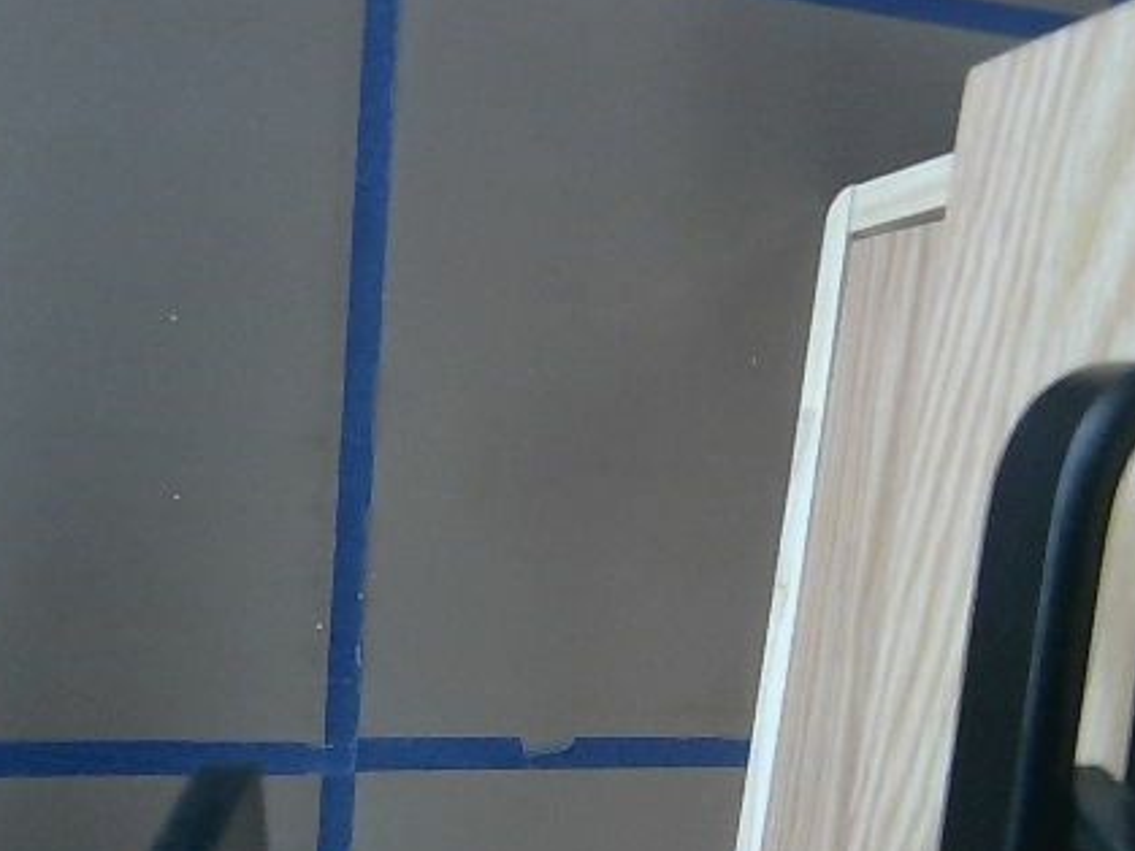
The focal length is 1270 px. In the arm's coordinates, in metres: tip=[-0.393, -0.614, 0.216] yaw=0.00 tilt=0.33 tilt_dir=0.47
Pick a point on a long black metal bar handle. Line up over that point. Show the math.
Long black metal bar handle: at (1079, 432)
Going straight down, the gripper lands at: (393, 587)
Error right in the picture ≈ 0.037 m
Error up in the picture ≈ 0.047 m
Picture right, in the arm's axes = (cos(yaw), sin(yaw)) = (cos(0.00), sin(0.00)) = (1.000, 0.000)
Picture up, in the arm's axes = (-sin(yaw), cos(yaw)) = (0.000, 1.000)
Move = error right × picture right + error up × picture up = 0.037 × (1.000, 0.000) + 0.047 × (0.000, 1.000) = (0.037, 0.047) m
Target = tip + move = (-0.393, -0.614) + (0.037, 0.047) = (-0.356, -0.567) m
Distance to move = √(0.037² + 0.047²) = 0.060 m
Lined up to begin with (within 0.02 m)? 0.060 ≥ 0.02, so no
